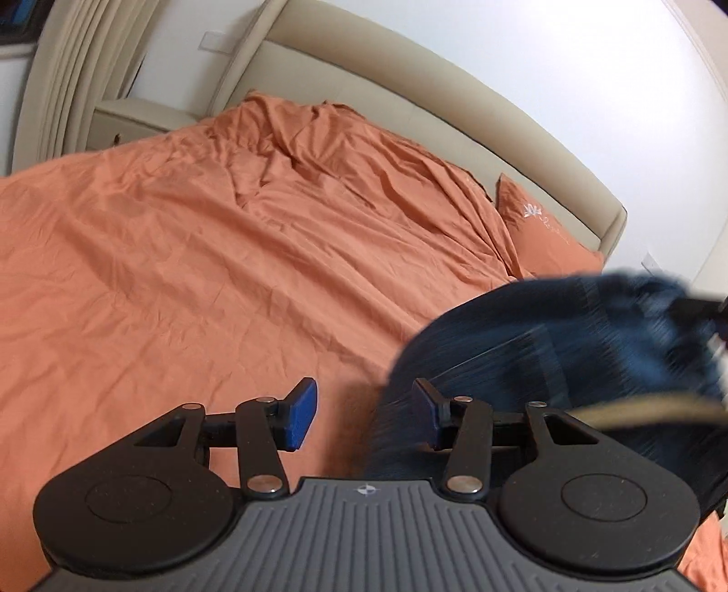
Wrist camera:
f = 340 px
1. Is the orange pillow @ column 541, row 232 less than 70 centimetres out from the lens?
nope
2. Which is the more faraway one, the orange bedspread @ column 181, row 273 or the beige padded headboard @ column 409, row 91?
the beige padded headboard
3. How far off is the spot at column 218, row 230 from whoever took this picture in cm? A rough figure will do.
37 centimetres
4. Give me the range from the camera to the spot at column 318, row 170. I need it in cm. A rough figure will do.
78 centimetres
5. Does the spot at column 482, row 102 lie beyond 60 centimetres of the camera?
yep
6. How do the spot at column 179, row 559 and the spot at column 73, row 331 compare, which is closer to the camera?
the spot at column 179, row 559
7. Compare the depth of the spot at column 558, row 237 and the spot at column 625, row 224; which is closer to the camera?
the spot at column 558, row 237
